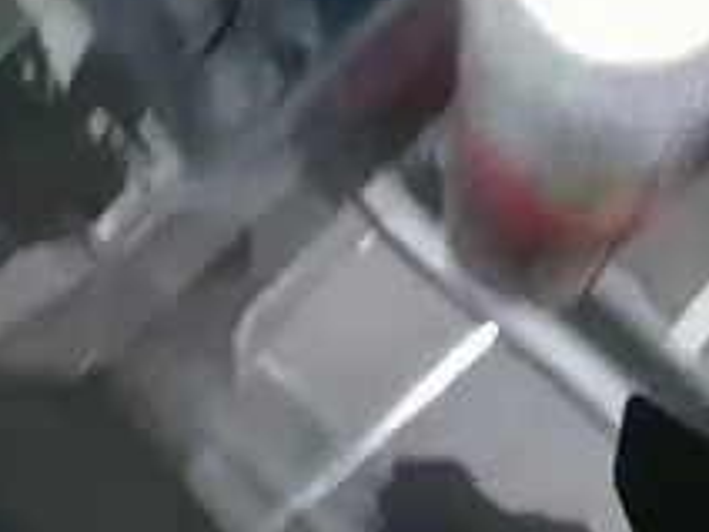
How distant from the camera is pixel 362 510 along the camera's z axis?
32.9 cm

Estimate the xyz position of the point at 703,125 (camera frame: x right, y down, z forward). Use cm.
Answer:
(7.0, -2.9, 24.2)

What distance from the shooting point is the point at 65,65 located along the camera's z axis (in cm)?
36.6

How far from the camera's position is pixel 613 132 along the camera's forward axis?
0.784 ft

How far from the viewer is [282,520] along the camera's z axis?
0.330 m

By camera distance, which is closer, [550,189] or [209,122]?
[550,189]

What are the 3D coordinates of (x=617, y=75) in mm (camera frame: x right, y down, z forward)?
(49, -37, 224)

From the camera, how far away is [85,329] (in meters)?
0.345

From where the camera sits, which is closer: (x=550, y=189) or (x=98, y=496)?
(x=550, y=189)

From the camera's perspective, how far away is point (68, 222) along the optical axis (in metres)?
0.353

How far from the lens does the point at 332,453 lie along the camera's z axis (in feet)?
1.093

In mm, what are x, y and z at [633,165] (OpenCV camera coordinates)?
(59, -22, 256)

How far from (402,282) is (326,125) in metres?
0.057

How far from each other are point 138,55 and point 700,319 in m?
0.191

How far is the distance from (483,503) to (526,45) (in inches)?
5.96

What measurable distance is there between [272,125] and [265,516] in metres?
0.124

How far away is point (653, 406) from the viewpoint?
11.2cm

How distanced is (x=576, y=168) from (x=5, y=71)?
0.206 meters

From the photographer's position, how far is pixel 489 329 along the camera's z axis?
33.9 cm

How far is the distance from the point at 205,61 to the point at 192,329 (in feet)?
0.298
